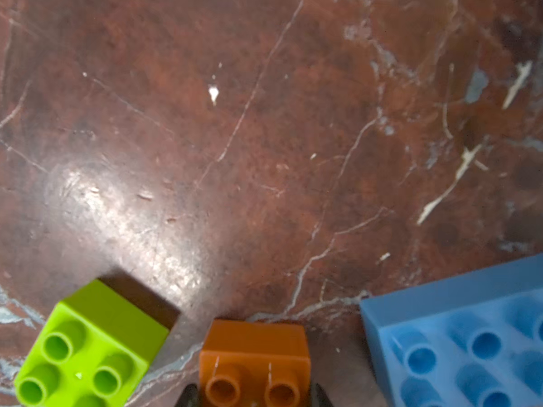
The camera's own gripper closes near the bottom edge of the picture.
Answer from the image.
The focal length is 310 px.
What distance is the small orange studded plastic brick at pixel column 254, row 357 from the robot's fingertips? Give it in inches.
It measures 0.7 inches.

